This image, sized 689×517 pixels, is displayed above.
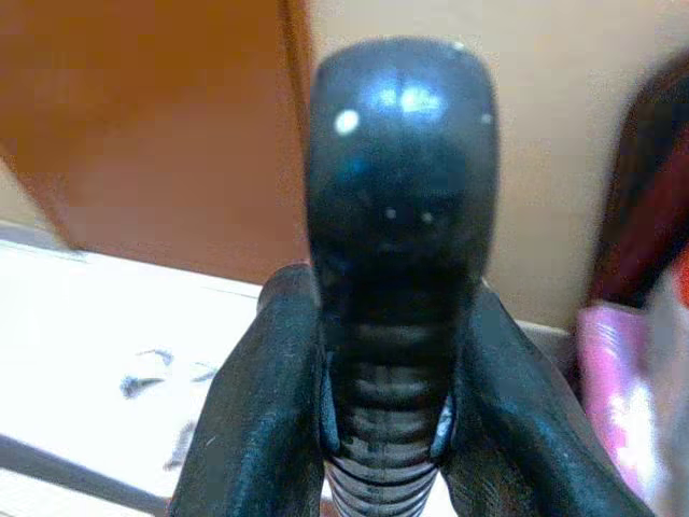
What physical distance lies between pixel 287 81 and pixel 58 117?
520mm

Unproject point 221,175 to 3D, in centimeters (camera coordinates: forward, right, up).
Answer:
(85.5, -24.1, 15.5)

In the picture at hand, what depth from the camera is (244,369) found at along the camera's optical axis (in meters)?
0.062

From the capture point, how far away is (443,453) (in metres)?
0.070

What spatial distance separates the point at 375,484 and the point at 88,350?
1.139 meters

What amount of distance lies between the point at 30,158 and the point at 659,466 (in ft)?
4.092

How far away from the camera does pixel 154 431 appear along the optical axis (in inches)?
33.66

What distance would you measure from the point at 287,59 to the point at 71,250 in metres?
0.908

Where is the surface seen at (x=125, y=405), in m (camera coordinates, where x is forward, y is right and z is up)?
(0.902, -0.454, -0.315)

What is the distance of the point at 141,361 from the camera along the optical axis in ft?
3.176

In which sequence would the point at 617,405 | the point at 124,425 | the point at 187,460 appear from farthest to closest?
the point at 124,425, the point at 617,405, the point at 187,460

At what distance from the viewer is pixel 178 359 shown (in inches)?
37.84

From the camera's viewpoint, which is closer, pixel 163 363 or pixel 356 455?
pixel 356 455

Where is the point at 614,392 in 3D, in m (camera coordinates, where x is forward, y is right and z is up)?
(0.508, 0.317, -0.162)

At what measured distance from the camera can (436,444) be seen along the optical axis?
0.068 metres

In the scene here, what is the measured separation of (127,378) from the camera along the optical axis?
94.1 cm

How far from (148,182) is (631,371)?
91.0 centimetres

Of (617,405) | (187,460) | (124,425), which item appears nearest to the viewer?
(187,460)

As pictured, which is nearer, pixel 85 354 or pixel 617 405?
pixel 617 405

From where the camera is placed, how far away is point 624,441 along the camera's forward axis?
477mm

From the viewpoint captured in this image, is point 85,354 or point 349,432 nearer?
point 349,432

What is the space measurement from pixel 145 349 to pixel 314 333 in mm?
1051

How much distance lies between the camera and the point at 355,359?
0.063 meters
